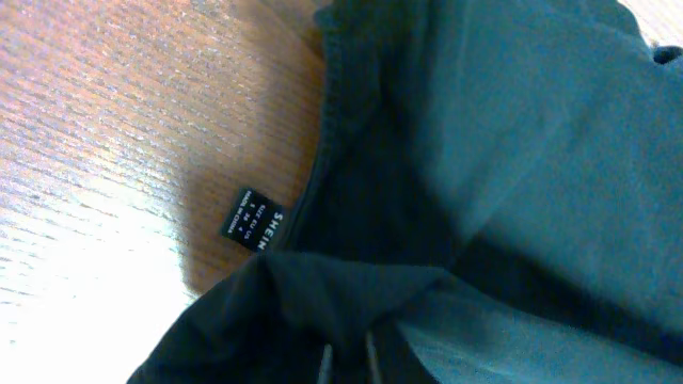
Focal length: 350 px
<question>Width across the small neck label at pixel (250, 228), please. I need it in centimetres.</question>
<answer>Something like 1.9 cm.</answer>
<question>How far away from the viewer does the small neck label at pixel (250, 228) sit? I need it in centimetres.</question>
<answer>About 13.4 cm.</answer>
